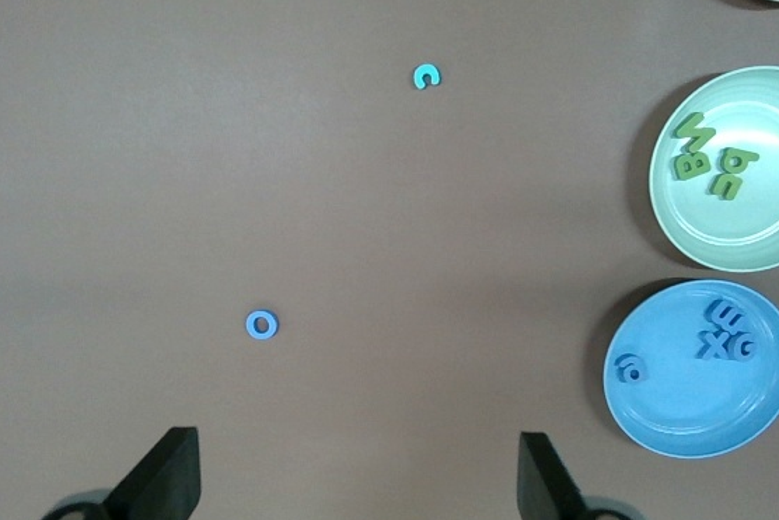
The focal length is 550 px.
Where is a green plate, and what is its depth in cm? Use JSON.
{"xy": [743, 184], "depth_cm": 54.3}
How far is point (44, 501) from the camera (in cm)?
63.6
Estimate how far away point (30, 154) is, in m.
0.56
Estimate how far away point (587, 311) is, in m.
0.58
